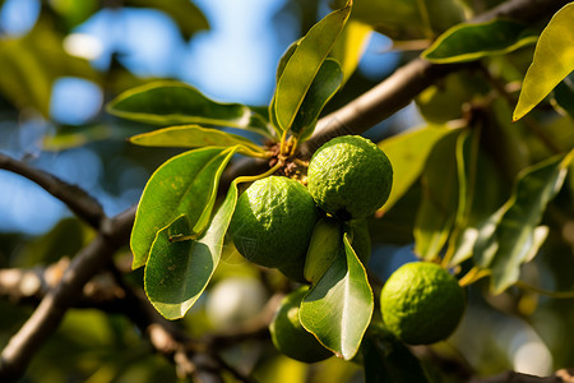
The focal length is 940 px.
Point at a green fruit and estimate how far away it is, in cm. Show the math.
Pixel: (273, 222)
Endpoints: (258, 263), (290, 179)
Apparent span = √((290 − 258)² + (263 − 179)²) = 90 px
Real span ≈ 4.3 cm
Depth = focal length × real span / apparent span = 940 × 4.3 / 90 = 44.9 cm
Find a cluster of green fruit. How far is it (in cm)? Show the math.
Pixel: (345, 204)
Endpoints: (260, 179), (444, 337)
Apparent span = √((444 − 260)² + (337 − 179)²) = 243 px
Real span ≈ 11.6 cm
Depth = focal length × real span / apparent span = 940 × 11.6 / 243 = 44.9 cm
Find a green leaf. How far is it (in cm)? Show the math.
Pixel: (179, 107)
Endpoints: (112, 100), (268, 133)
Apparent span = √((268 − 112)² + (133 − 100)²) = 159 px
Real span ≈ 9.2 cm
Depth = focal length × real span / apparent span = 940 × 9.2 / 159 = 54.4 cm
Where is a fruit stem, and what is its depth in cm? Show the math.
Pixel: (260, 175)
Endpoints: (237, 183), (283, 164)
Apparent span = √((283 − 237)² + (183 − 164)²) = 50 px
Real span ≈ 2.5 cm
Depth = focal length × real span / apparent span = 940 × 2.5 / 50 = 47.0 cm
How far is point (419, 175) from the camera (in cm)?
63.8
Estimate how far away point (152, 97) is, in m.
0.547
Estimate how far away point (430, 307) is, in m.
0.495
